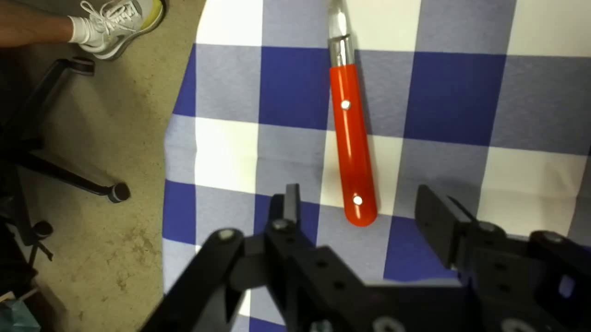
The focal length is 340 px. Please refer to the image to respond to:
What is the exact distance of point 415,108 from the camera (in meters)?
0.17

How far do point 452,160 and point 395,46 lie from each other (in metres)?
0.07

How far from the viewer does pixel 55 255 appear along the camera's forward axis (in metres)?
1.33

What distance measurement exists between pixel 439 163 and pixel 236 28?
13.3cm

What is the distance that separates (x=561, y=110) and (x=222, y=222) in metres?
0.19

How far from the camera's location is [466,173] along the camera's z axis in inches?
6.80

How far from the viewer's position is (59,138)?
3.864ft

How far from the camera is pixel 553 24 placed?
150 mm

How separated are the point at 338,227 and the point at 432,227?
0.06 m

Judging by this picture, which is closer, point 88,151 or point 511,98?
point 511,98

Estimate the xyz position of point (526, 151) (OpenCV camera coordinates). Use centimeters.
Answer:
(11.1, -0.7, 16.3)

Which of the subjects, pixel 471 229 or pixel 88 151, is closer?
pixel 471 229

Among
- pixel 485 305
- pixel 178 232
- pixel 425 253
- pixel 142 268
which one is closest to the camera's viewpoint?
pixel 485 305

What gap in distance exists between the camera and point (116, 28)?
923 mm

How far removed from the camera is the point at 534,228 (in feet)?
0.55

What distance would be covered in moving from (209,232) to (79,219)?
1.26 metres

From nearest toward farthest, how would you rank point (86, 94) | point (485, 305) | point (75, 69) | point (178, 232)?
point (485, 305) → point (178, 232) → point (75, 69) → point (86, 94)

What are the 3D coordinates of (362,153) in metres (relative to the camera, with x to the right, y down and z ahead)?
(0.035, -0.007, 0.177)

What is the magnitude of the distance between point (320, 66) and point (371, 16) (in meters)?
0.04

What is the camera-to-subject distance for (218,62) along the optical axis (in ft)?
0.65

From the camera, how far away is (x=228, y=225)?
221 millimetres

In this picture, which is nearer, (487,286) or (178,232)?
(487,286)

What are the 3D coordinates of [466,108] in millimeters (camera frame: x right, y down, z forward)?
(84, -28, 166)
